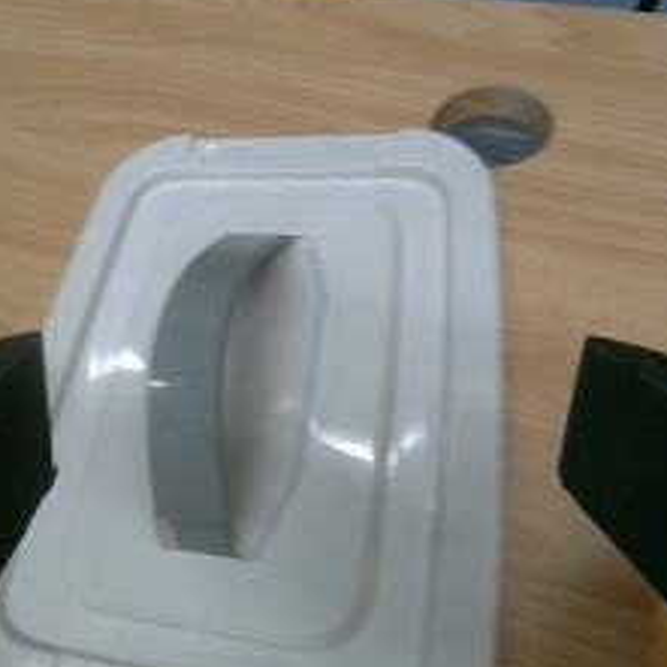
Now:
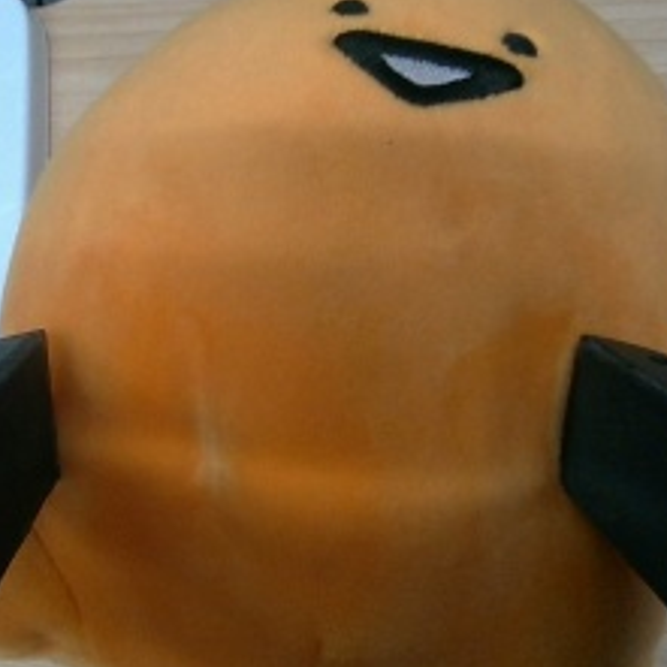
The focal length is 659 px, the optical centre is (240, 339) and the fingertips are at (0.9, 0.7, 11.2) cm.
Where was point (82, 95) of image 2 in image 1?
[539, 273]
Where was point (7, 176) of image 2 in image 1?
[480, 353]
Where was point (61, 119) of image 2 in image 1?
[518, 294]
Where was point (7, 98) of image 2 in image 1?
[474, 265]
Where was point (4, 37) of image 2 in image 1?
[469, 201]
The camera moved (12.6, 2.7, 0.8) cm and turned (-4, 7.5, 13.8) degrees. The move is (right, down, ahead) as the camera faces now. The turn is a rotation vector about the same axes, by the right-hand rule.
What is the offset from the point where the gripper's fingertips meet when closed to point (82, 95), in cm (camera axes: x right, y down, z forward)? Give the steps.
Same point in image 1: (539, 273)
Lens distortion: small
With the camera's turn undone = (539, 273) rotated by (4, -7.5, -13.8) degrees = (416, 173)
Shift in x = 416 − 82 = 334 px
Pixels from centre = 416 − 240 = 176 px
Depth = (focal length × move right − pixels from centre × move ahead) ÷ shift = (659 × 12.6 − 176 × 0.8) ÷ 334 = (8303.4 − 140.8) ÷ 334 = 8162.6 ÷ 334 = 24.4 cm
Right of the camera = (x − centre x) × depth ÷ focal length = (82 − 240) × 24.4 ÷ 659 = -5.9 cm
Down from the camera = (y − centre y) × depth ÷ focal length = (95 − 339) × 24.4 ÷ 659 = -9.0 cm
From the fingertips = (right, down, depth) − fingertips = (-5.9, -9.0, 24.4) − (0.9, 0.7, 11.2) = (-6.8, -9.7, 13.2) cm
Between the fingers? no
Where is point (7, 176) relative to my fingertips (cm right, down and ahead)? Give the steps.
Same point in image 1: (480, 353)
Lens distortion: small
With the camera's turn undone = (480, 353) rotated by (4, -7.5, -13.8) degrees = (379, 262)
Shift in x = 379 − 7 = 372 px
Pixels from centre = 379 − 240 = 139 px
Depth = (focal length × move right − pixels from centre × move ahead) ÷ shift = (659 × 12.6 − 139 × 0.8) ÷ 372 = (8303.4 − 111.2) ÷ 372 = 8192.2 ÷ 372 = 22.0 cm
Right of the camera = (x − centre x) × depth ÷ focal length = (7 − 240) × 22.0 ÷ 659 = -7.8 cm
Down from the camera = (y − centre y) × depth ÷ focal length = (176 − 339) × 22.0 ÷ 659 = -5.4 cm
From the fingertips = (right, down, depth) − fingertips = (-7.8, -5.4, 22.0) − (0.9, 0.7, 11.2) = (-8.7, -6.1, 10.8) cm
Between the fingers? no
